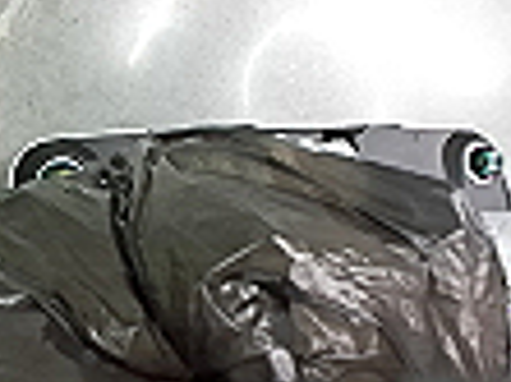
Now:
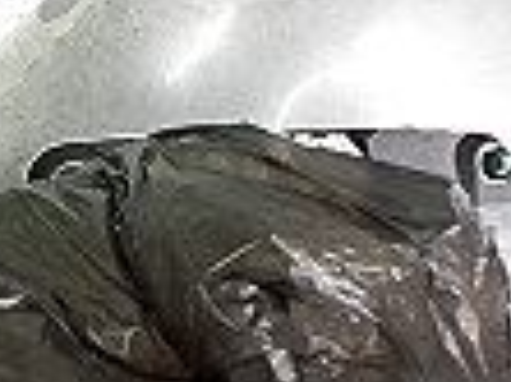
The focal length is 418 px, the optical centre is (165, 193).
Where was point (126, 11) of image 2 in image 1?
[61, 2]
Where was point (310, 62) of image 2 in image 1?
[258, 19]
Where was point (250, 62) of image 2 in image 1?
[198, 31]
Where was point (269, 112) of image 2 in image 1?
[226, 79]
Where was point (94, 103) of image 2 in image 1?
[47, 103]
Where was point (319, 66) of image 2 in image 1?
[268, 22]
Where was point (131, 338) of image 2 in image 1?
moved
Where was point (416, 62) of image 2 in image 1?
out of view
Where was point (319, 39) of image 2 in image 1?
out of view
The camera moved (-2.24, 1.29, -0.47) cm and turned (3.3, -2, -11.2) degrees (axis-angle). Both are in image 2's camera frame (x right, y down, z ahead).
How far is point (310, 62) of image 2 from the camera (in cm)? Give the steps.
In image 1: (258, 19)
Lens distortion: small
With the camera's turn undone = (258, 19) rotated by (-3.3, 2, 11.2) degrees = (301, 67)
Parallax in x = 301 − 310 = -9 px, too small to triangulate
Depth ≈ 85.4 cm
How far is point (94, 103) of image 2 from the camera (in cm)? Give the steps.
In image 1: (47, 103)
Lens distortion: small
With the camera's turn undone = (47, 103) rotated by (-3.3, 2, 11.2) degrees = (81, 109)
Parallax in x = 81 − 94 = -13 px
Pixels from centre = 81 − 165 = -84 px
Depth = (focal length × move right − pixels from centre × move ahead) / parallax = (418 × (-2.24) − (-84) × (-0.47)) / (-13) = (-936.32 − 39.48) / (-13) = -975.8 / (-13) = 75.1 cm
